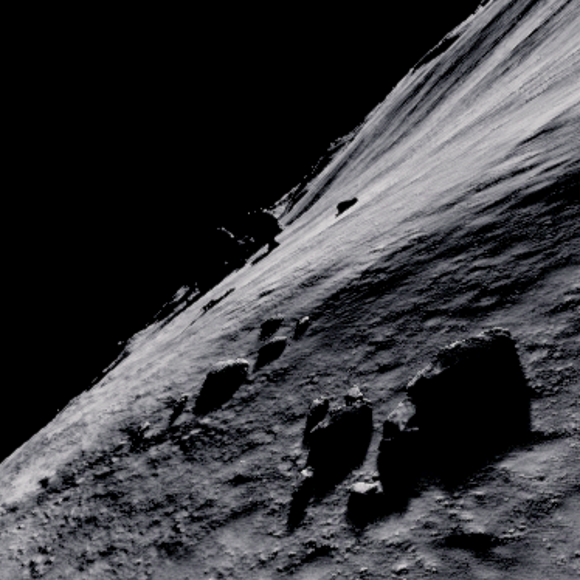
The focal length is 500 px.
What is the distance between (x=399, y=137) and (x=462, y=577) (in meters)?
75.1

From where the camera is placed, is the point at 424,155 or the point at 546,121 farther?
the point at 424,155

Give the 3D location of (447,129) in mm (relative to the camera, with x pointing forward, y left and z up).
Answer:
(43563, -12413, 12766)

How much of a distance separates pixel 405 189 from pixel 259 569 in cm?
2143

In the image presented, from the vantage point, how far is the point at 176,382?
19.2 meters

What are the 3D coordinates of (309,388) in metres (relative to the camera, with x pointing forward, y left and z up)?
(12.62, -0.43, -2.56)

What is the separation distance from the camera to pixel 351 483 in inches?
343

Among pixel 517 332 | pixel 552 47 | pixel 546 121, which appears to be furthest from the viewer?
pixel 552 47

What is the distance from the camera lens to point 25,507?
54.1 feet

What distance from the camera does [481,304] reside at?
11533mm

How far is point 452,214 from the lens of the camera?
682 inches

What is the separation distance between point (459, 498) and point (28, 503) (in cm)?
1617

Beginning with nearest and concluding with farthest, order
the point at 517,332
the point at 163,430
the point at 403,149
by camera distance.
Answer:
the point at 517,332 → the point at 163,430 → the point at 403,149

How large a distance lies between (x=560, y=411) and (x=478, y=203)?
10227 mm

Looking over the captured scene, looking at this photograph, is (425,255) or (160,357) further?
(160,357)

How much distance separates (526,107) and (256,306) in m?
15.7

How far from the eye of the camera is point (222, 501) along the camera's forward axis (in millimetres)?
10236

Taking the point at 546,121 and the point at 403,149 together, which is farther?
the point at 403,149

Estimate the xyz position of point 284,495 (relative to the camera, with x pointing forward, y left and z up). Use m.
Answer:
(9.38, 0.14, -4.03)

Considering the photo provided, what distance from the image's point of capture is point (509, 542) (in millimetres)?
6293

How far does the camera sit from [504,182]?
17045 millimetres

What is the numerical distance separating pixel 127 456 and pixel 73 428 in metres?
10.7

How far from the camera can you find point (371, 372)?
11649 mm
